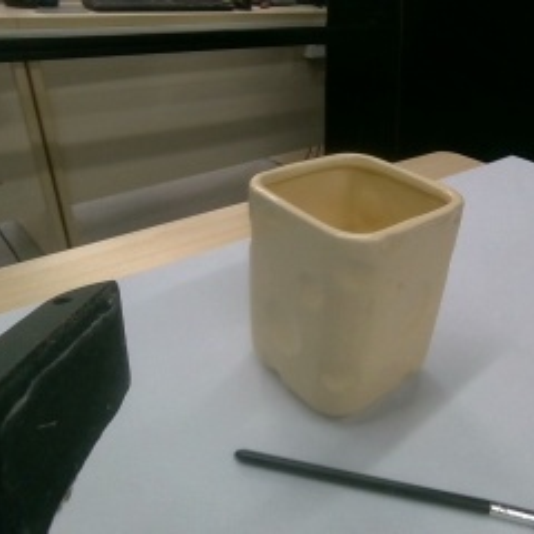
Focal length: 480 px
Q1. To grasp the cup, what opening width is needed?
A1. The cup is roughly 0.10 m across.

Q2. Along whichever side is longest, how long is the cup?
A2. Along its longest axis, the cup measures 0.14 m.

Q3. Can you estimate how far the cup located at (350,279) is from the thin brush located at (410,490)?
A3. Measured in 3D, the distance from the thin brush to the cup is 0.10 m.

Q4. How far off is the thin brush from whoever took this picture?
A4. The thin brush sits 0.21 m from the camera.

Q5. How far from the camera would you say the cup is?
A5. In camera coordinates, the cup has a depth of 0.20 m.

